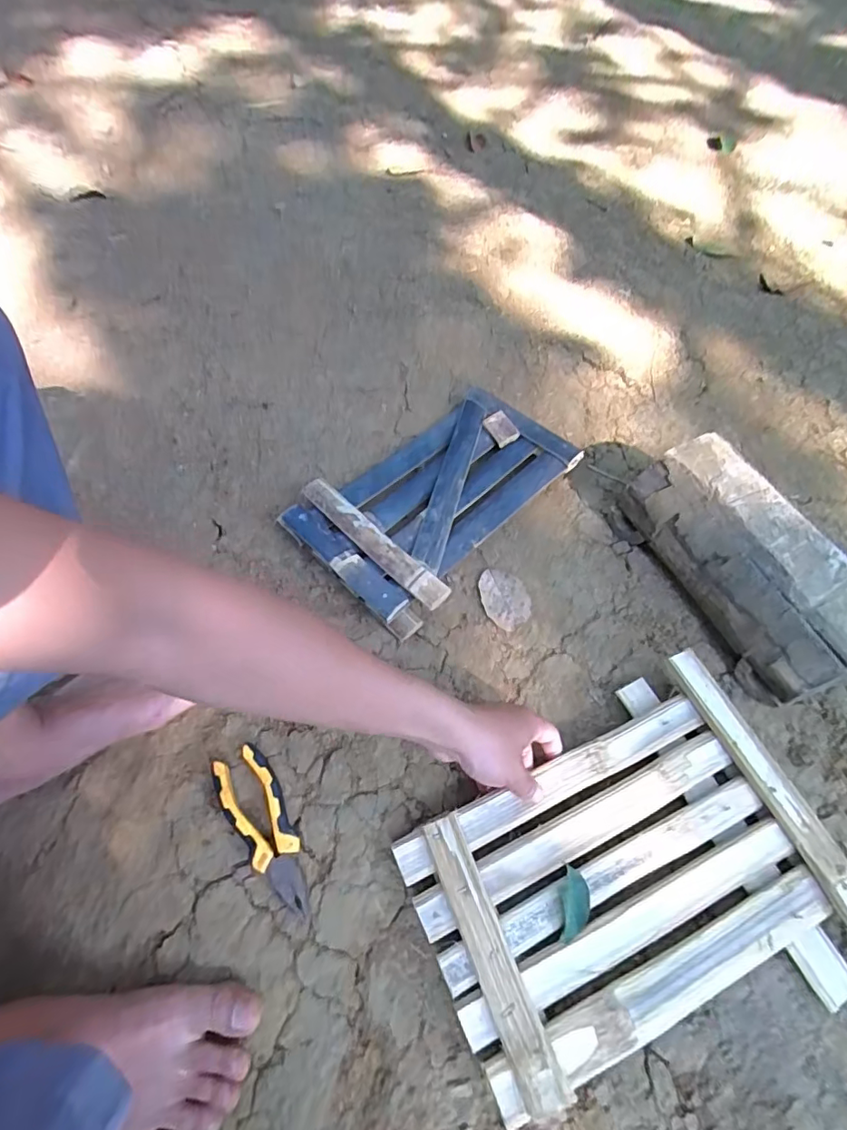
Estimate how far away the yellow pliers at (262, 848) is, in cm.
47.3
